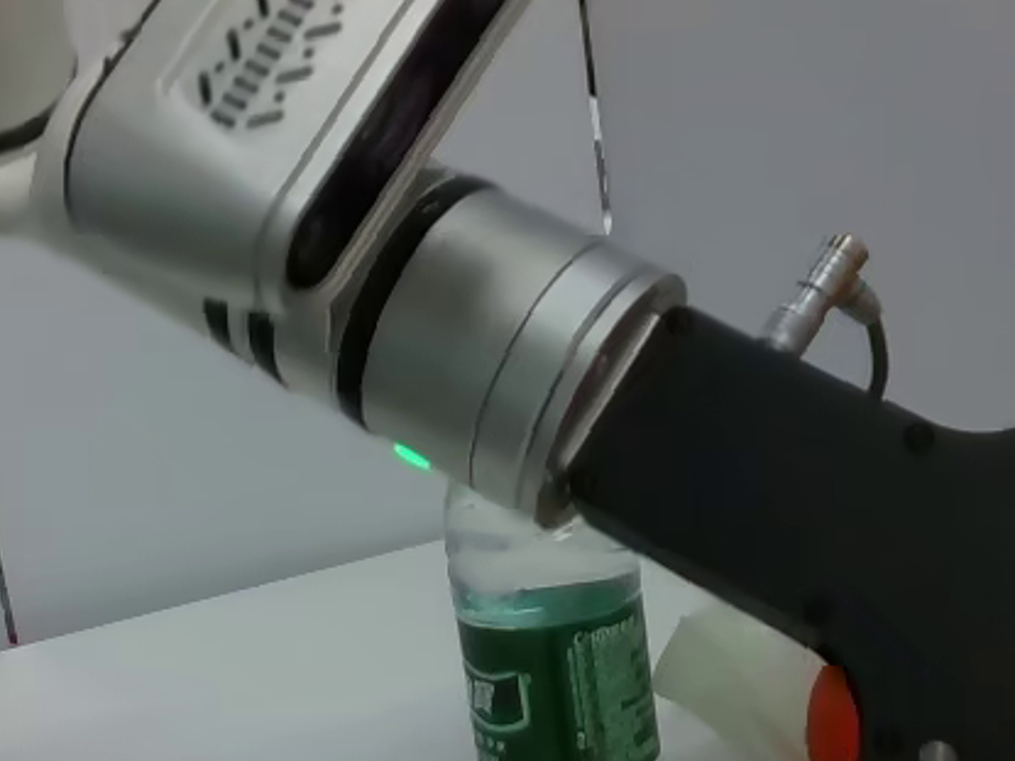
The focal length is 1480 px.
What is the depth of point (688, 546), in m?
0.296
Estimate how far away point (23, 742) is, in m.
0.666
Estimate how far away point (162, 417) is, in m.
0.860
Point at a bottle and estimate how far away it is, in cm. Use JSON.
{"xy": [561, 703], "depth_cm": 44.8}
